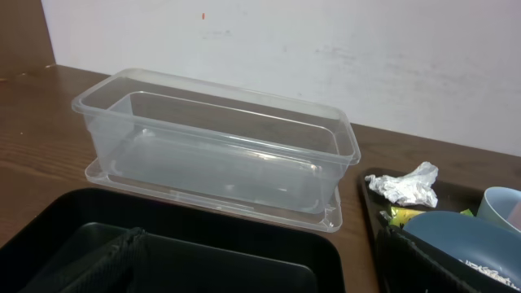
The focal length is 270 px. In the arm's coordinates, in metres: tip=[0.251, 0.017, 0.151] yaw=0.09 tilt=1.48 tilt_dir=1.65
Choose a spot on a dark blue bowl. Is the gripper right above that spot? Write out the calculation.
Dark blue bowl: pixel (469, 238)
Going straight down, the gripper lands: below the image
Error right in the image ~ 0.273 m
Error up in the image ~ 0.144 m
Image right, in the arm's axes = (cos(yaw), sin(yaw)) = (cos(0.09), sin(0.09)) = (0.996, 0.090)
Image up, in the arm's axes = (-sin(yaw), cos(yaw)) = (-0.090, 0.996)
Move = error right * image right + error up * image up = 0.273 * (0.996, 0.090) + 0.144 * (-0.090, 0.996) = (0.259, 0.168) m
Goal = tip + move = (0.251, 0.017) + (0.259, 0.168) = (0.510, 0.185) m
Length of the move = sqrt(0.259**2 + 0.168**2) = 0.309 m
Lined up (within 0.02 m)? 0.309 >= 0.02, so no
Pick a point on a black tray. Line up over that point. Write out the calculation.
Black tray: pixel (221, 253)
Going straight down, the gripper lands: below the image
Error right in the image ~ -0.011 m
Error up in the image ~ 0.111 m
Image right, in the arm's axes = (cos(yaw), sin(yaw)) = (cos(0.09), sin(0.09)) = (0.996, 0.090)
Image up, in the arm's axes = (-sin(yaw), cos(yaw)) = (-0.090, 0.996)
Move = error right * image right + error up * image up = -0.011 * (0.996, 0.090) + 0.111 * (-0.090, 0.996) = (-0.021, 0.110) m
Goal = tip + move = (0.251, 0.017) + (-0.021, 0.110) = (0.230, 0.127) m
Length of the move = sqrt((-0.021)**2 + 0.110**2) = 0.112 m
Lined up to begin with (within 0.02 m)? 0.112 >= 0.02, so no
